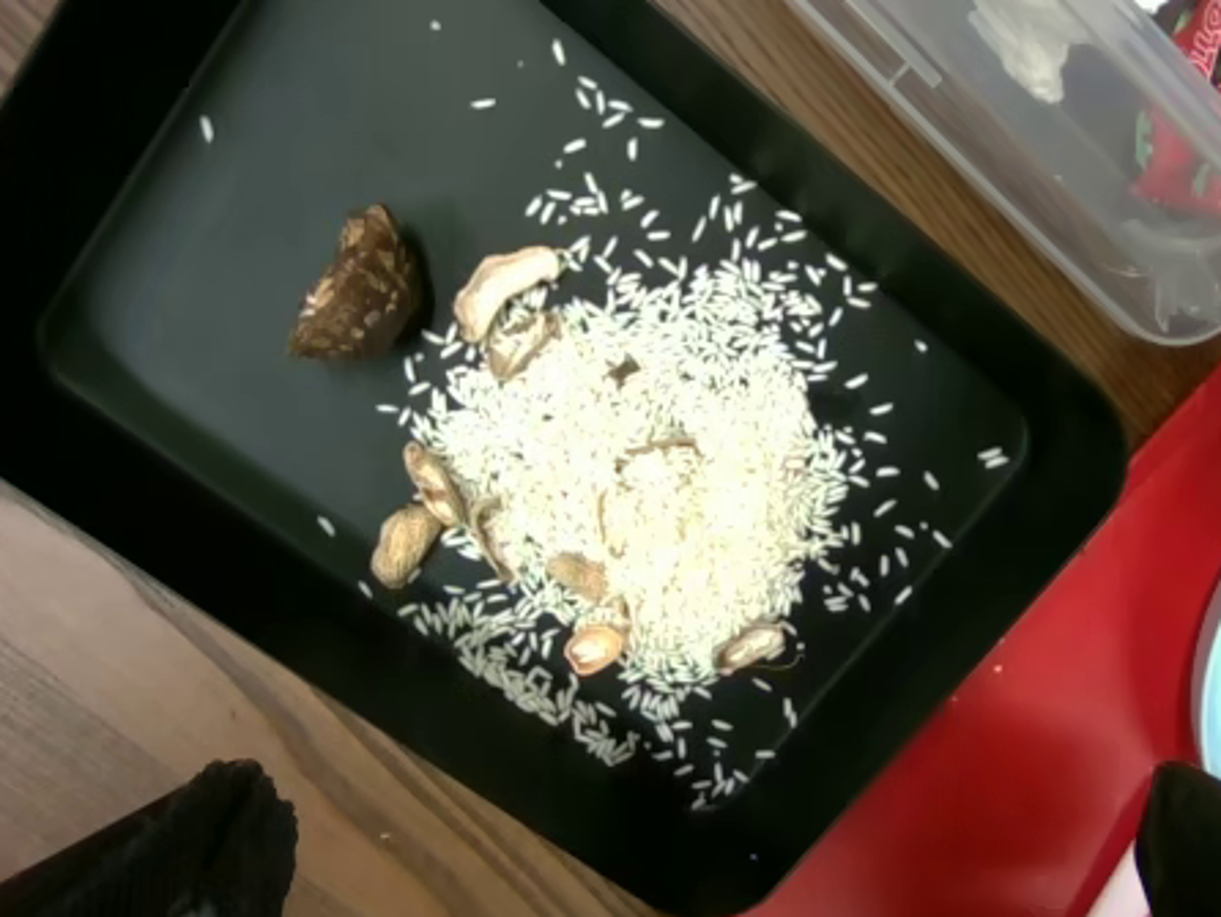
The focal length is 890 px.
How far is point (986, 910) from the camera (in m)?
0.300
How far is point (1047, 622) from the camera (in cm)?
27.8
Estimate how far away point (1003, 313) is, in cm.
22.4
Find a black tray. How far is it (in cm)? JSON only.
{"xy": [121, 250], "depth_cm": 24.4}
